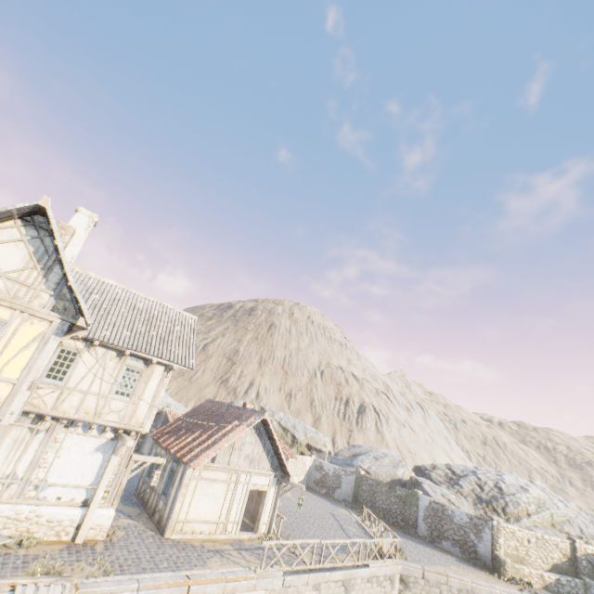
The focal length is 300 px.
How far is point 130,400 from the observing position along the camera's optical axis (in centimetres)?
1273

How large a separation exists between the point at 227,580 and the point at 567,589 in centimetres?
2408

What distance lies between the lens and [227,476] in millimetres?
15328

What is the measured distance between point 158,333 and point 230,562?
10376 mm

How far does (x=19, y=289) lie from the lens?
343 inches

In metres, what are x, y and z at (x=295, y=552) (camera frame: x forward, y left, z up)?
(15.03, 0.07, -12.94)

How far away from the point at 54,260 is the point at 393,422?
223 ft

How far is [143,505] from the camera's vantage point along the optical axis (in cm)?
1582

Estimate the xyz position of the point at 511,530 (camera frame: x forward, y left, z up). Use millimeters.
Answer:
(21500, -15554, -16898)

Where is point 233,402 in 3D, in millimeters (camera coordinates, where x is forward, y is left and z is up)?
(40688, 8710, -14431)

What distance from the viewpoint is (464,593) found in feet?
56.2

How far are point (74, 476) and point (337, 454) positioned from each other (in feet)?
105

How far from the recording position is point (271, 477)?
16.8 metres

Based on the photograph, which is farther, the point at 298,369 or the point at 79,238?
the point at 298,369

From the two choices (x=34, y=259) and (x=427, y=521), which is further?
(x=427, y=521)

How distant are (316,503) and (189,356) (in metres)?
21.1

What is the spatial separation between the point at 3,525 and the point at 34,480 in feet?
4.50

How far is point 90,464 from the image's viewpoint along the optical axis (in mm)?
12000

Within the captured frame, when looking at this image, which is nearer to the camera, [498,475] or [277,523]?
[277,523]

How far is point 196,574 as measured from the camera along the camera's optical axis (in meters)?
10.7

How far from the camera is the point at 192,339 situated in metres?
15.8

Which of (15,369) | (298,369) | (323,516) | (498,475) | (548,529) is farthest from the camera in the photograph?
(298,369)

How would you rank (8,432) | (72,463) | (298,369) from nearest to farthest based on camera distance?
(8,432), (72,463), (298,369)
